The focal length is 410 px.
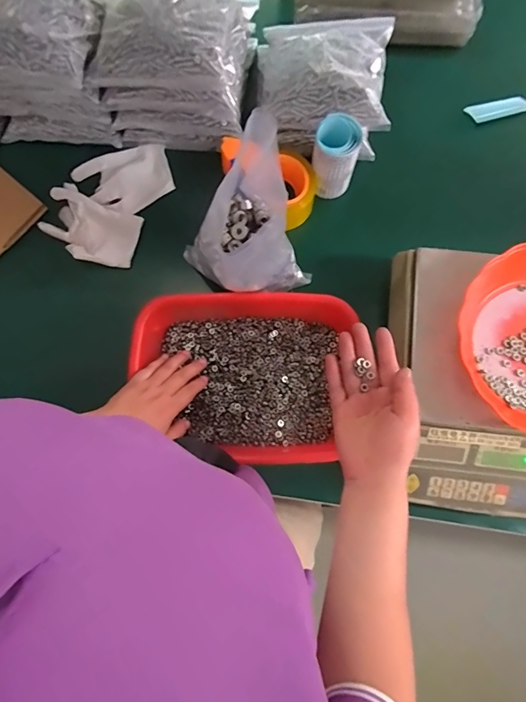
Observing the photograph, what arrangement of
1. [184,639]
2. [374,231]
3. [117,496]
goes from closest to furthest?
[184,639] < [117,496] < [374,231]

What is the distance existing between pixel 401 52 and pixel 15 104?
0.598m

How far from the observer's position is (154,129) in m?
0.614

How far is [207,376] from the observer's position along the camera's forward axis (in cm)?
55.7

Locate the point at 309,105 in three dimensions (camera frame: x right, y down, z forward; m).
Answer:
(0.065, -0.343, 0.569)

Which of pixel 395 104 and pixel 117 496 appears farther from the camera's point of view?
pixel 395 104

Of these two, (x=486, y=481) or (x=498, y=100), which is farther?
(x=498, y=100)

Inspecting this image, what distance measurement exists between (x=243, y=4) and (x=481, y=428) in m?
0.658

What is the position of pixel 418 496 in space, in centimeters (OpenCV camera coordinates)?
(19.2, 18.1, 50.4)

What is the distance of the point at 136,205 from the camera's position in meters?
0.629

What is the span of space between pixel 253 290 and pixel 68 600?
15.39 inches

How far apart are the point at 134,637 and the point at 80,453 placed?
0.121 meters

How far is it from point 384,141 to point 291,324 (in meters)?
0.326

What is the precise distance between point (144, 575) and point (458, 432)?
1.278 feet

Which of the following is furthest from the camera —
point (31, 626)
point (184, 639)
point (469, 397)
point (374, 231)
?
point (374, 231)

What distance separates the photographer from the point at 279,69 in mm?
586

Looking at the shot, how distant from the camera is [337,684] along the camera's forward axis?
0.988ft

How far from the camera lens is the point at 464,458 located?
19.09 inches

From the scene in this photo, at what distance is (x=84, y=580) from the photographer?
0.647 ft

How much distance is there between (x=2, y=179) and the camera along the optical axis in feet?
2.053

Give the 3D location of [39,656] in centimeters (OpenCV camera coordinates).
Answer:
(-9.3, 12.7, 17.0)

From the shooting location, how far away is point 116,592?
0.658ft

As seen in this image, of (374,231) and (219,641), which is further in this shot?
(374,231)
